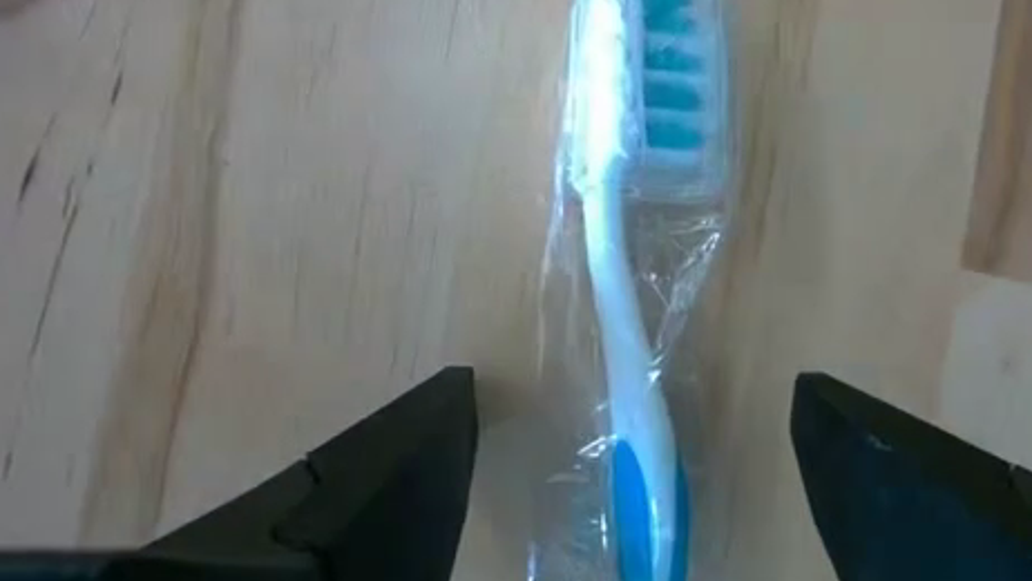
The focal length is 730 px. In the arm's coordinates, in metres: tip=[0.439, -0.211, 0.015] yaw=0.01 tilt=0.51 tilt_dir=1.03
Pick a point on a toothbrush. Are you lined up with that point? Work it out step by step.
Toothbrush: at (648, 79)
Where the gripper would land: (635, 413)
Offset right in the picture ≈ -0.003 m
Offset up in the picture ≈ 0.047 m
Picture right, in the arm's axes = (cos(yaw), sin(yaw)) = (cos(0.01), sin(0.01)) = (1.000, 0.010)
Picture up, in the arm's axes = (-sin(yaw), cos(yaw)) = (-0.010, 1.000)
Move = offset right * picture right + offset up * picture up = -0.003 * (1.000, 0.010) + 0.047 * (-0.010, 1.000) = (-0.003, 0.047) m
Goal = tip + move = (0.439, -0.211) + (-0.003, 0.047) = (0.436, -0.164) m
Length of the move = sqrt((-0.003)^2 + 0.047^2) = 0.047 m
Lined up (within 0.02 m)? 0.047 >= 0.02, so no
